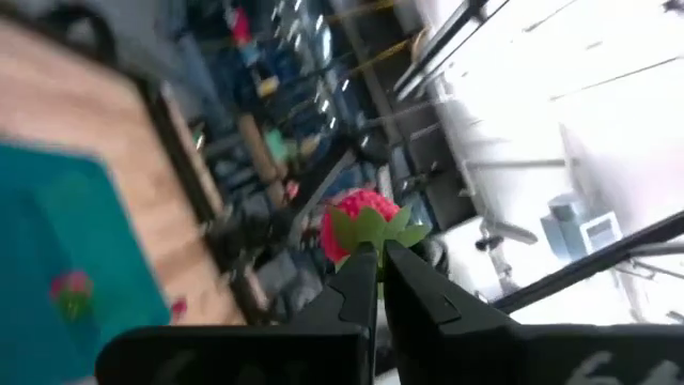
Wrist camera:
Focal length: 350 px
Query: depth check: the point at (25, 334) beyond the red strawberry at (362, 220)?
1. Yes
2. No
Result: 1
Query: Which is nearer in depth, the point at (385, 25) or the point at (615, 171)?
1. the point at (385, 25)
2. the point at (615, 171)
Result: 2
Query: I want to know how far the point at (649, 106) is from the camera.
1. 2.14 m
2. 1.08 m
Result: 1
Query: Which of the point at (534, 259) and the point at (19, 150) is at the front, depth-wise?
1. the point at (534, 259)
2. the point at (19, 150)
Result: 2
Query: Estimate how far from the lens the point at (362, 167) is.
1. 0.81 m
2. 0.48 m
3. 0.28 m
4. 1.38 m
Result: 1
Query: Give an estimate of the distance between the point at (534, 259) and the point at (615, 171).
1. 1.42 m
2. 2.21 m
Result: 1
